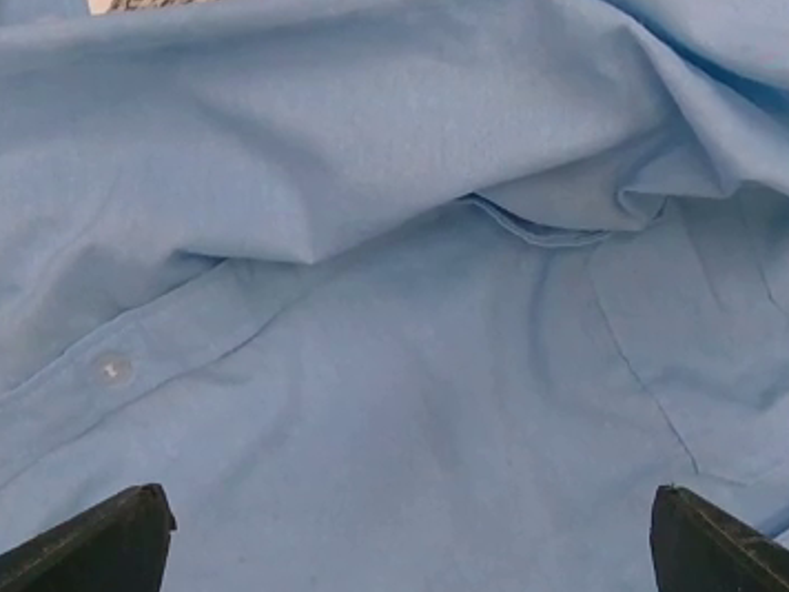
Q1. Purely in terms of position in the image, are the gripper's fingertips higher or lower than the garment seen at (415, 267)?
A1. Lower

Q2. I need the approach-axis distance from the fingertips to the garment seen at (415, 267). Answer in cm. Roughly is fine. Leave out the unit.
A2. 15

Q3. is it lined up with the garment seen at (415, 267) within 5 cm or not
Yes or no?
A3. No

